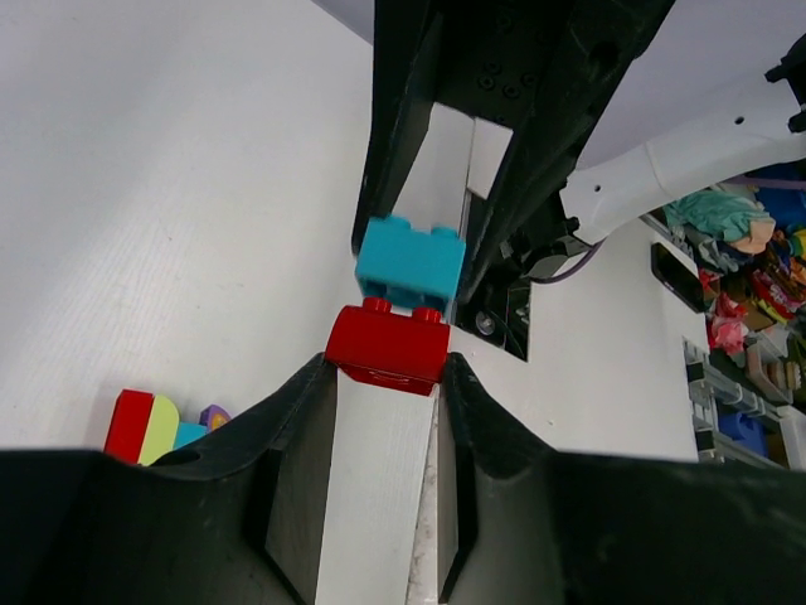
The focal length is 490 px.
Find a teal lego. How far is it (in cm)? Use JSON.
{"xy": [409, 267], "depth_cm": 14.8}
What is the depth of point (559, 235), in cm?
48.3
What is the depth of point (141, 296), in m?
0.379
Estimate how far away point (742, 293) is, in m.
2.507
